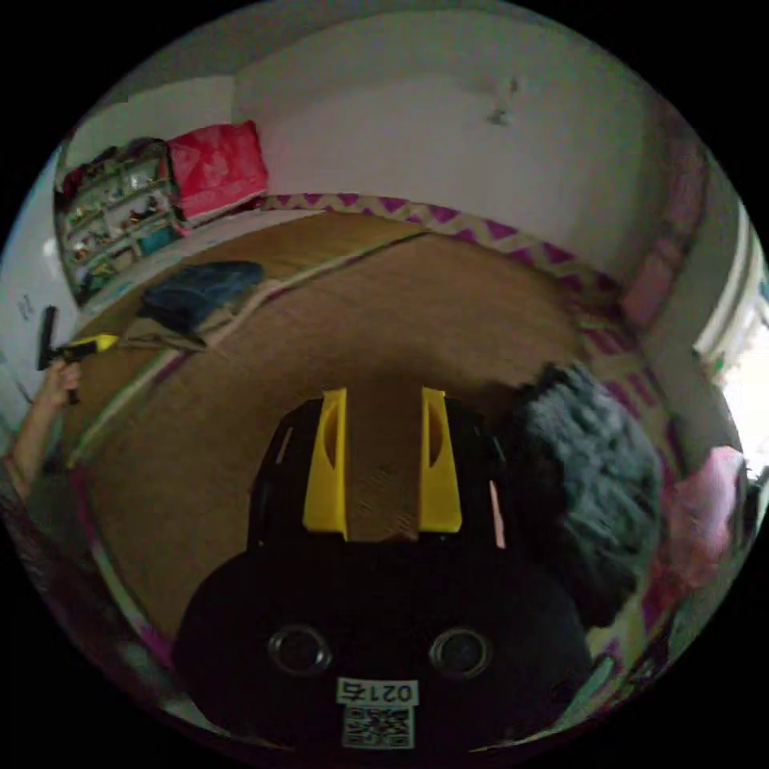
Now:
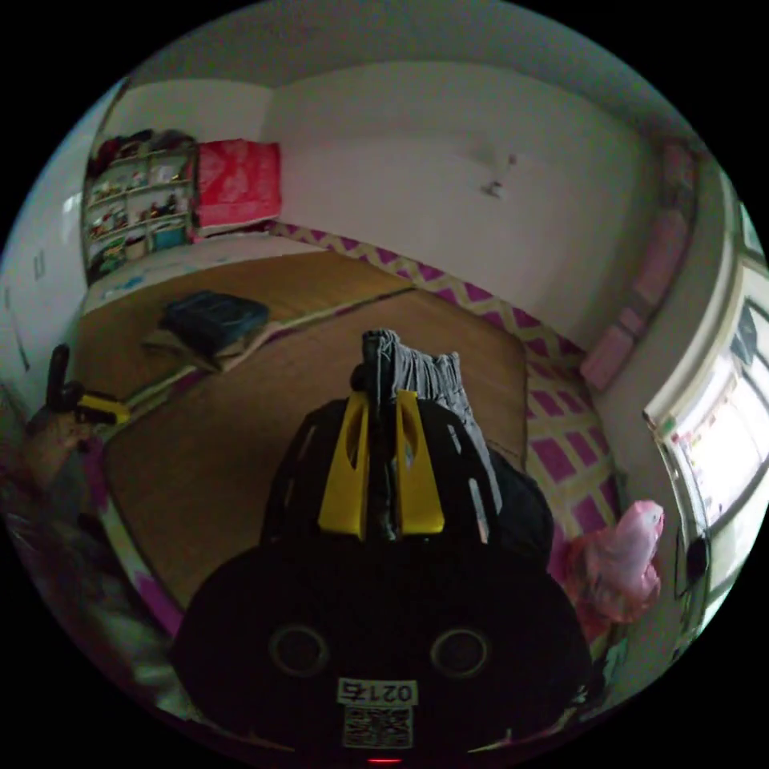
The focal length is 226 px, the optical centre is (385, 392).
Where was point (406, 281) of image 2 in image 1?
[419, 226]
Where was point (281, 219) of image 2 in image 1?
[271, 192]
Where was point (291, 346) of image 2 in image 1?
[291, 302]
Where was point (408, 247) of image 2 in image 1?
[414, 192]
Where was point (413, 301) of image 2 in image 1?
[432, 243]
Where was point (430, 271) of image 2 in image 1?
[444, 213]
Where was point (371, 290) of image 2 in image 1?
[380, 237]
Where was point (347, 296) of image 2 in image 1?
[353, 246]
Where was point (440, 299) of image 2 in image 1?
[459, 240]
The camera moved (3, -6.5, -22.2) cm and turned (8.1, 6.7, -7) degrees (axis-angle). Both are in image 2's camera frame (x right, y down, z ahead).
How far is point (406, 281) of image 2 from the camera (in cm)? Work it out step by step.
Same point in image 1: (419, 226)
Lens distortion: too large to triangulate
Depth by eye ≈ 224.6 cm
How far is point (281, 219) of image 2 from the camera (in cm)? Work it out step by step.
Same point in image 1: (271, 192)
Lens distortion: too large to triangulate
Depth by eye ≈ 269.2 cm
